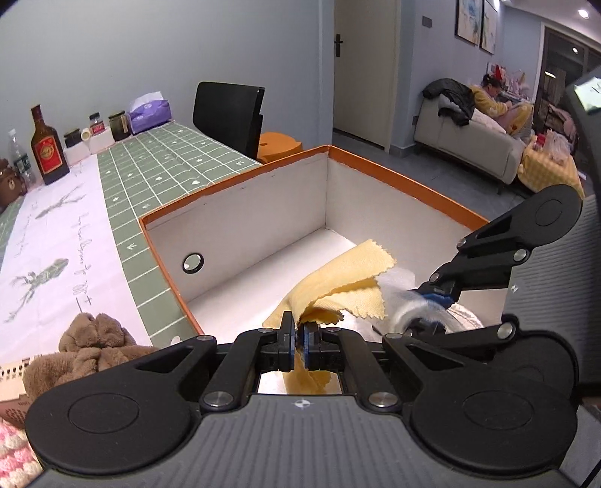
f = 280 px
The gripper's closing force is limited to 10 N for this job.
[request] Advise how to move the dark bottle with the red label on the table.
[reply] Grip it firmly and keep it upright.
[request] Estimate, in the real 3D scene, the distance from the point at x=94, y=252 to the yellow cloth at pixel x=346, y=277. Answer in centimetres.
[reply] 39.3cm
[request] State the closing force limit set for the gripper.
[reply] 10 N
[request] I want to know how far the orange-rimmed white box at pixel x=240, y=233 is from the camera. Answer in centimetres.
[reply] 27.9cm
[request] What depth would a depth sensor at the camera report for the purple tissue pack at pixel x=150, y=112, in centimetres?
[reply] 76.7cm
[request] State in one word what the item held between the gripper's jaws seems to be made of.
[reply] Fabric
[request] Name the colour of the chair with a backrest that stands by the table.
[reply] Black
[request] the depth at the brown plush cloth at pixel x=94, y=338, in centimetres?
[reply] 18.0cm
